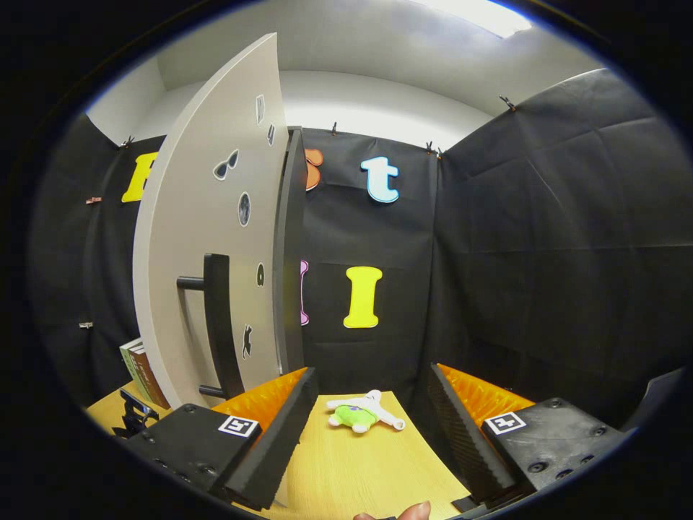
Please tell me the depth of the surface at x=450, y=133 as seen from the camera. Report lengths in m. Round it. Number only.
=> 1.06
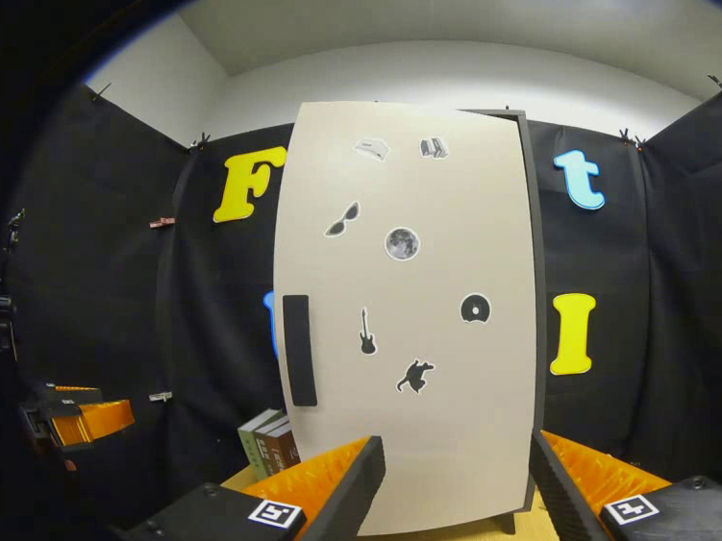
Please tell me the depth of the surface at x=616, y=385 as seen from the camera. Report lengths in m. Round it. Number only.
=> 0.66
